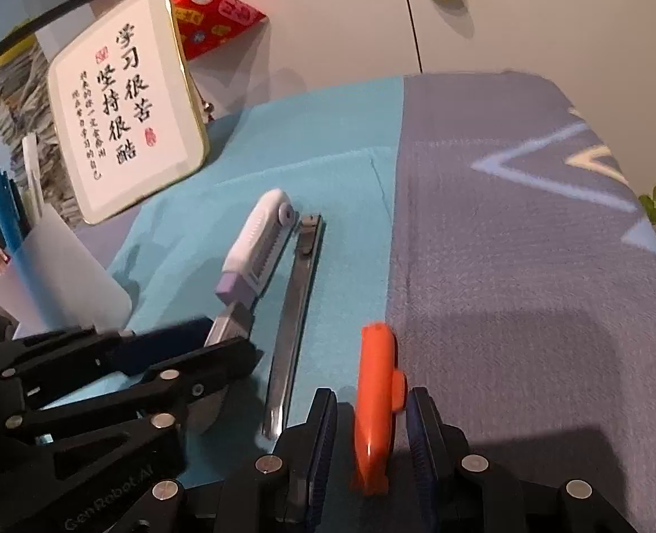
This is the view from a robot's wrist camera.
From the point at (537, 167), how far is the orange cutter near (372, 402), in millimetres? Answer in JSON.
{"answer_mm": 179}
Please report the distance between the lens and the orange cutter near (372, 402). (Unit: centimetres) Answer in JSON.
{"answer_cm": 11.7}
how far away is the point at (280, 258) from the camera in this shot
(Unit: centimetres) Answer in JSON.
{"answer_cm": 20.0}
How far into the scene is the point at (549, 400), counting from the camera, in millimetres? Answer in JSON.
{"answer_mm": 103}
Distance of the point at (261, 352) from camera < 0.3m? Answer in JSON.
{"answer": true}
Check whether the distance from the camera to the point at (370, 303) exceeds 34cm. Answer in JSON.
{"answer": false}
